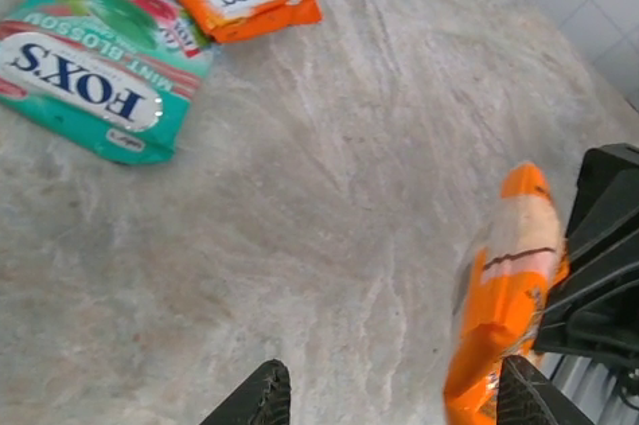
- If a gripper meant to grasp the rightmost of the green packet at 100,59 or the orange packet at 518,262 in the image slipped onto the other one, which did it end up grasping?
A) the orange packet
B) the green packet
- B
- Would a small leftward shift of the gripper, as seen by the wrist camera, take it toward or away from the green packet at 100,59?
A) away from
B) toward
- B
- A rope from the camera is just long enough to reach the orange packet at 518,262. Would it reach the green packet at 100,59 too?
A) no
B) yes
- A
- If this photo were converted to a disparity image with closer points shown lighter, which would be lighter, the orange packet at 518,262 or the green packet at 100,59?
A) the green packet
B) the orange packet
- B
